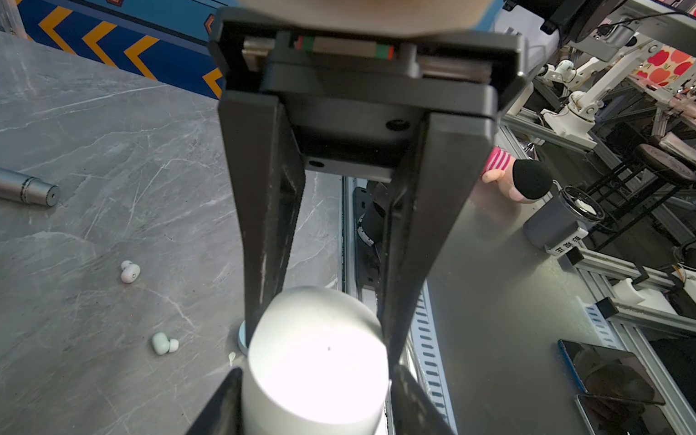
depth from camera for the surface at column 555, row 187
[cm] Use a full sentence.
From the lens, the surface at column 555, row 187 is about 74 centimeters away.

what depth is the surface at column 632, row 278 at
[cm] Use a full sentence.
The surface at column 632, row 278 sits 73 centimeters from the camera.

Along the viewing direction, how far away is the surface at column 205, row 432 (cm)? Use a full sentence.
The estimated depth of the surface at column 205, row 432 from the camera is 7 centimeters.

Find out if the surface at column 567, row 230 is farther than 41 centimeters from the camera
Yes

